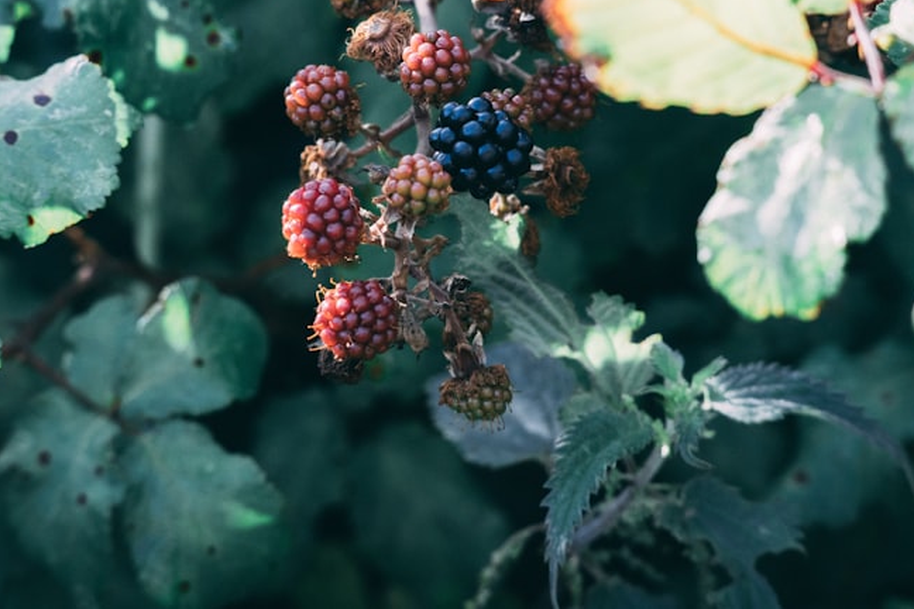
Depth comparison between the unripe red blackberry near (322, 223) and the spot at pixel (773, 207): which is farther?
The unripe red blackberry near (322, 223), I'd say.
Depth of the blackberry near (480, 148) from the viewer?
It's about 25.8 cm away.
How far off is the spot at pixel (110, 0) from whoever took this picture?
34.7 cm or so.
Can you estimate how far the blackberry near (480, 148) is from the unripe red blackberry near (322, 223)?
3.1 cm or so.
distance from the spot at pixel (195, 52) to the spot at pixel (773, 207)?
My estimate is 18.4 cm.
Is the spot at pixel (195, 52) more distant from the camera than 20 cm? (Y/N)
Y
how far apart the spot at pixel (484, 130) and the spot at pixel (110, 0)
I'd say 12.9 cm.
